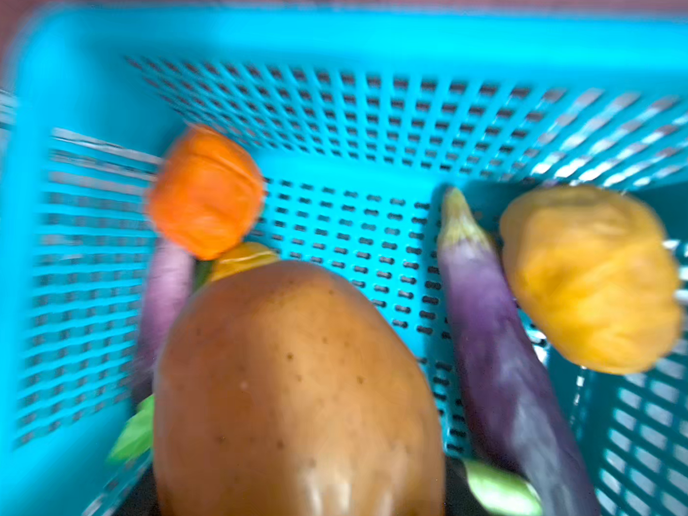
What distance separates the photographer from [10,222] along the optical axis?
139 millimetres

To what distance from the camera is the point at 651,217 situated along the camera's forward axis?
0.543ft

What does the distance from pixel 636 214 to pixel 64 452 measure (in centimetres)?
32.3

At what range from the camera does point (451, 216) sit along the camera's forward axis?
0.20 m

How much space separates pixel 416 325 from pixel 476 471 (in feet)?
0.24

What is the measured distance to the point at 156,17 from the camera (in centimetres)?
12.2

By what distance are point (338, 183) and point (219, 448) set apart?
0.18 metres

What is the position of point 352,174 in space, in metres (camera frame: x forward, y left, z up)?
(0.217, -0.004, 0.052)

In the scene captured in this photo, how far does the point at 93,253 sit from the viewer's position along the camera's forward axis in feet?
0.58

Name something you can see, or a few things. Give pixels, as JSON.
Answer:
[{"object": "brown potato", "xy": [295, 398]}]

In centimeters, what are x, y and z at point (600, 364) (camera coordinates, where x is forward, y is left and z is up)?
(17.2, -11.3, -4.4)

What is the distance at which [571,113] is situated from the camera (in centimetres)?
13.8

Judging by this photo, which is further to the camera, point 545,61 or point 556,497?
point 556,497

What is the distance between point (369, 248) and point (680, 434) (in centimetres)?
15.9

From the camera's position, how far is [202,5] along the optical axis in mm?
120

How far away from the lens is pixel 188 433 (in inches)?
2.50
